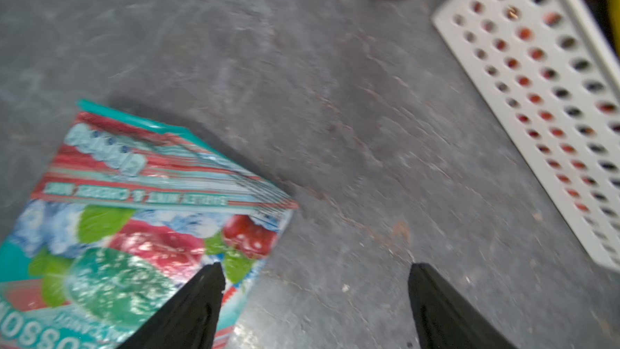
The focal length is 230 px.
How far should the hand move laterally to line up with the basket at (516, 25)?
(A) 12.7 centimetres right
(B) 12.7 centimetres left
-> (A) 12.7 centimetres right
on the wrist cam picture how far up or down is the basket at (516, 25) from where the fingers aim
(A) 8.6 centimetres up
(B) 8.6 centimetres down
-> (A) 8.6 centimetres up
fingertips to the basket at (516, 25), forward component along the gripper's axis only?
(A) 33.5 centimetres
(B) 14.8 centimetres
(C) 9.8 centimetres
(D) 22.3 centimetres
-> (C) 9.8 centimetres
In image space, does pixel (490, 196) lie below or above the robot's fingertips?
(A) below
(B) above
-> (B) above
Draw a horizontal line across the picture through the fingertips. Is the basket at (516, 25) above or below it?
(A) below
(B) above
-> (B) above
